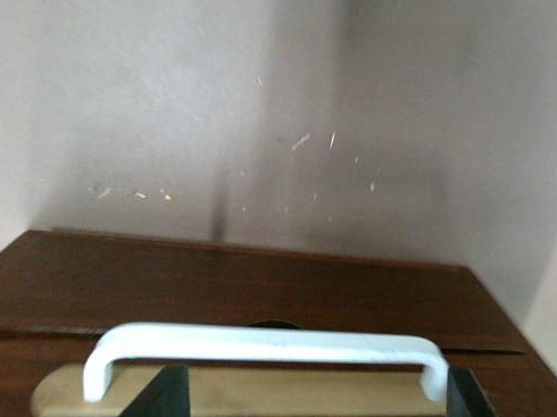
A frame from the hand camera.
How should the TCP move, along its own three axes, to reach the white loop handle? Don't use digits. Three inches to the left, zero inches up and one inch forward.
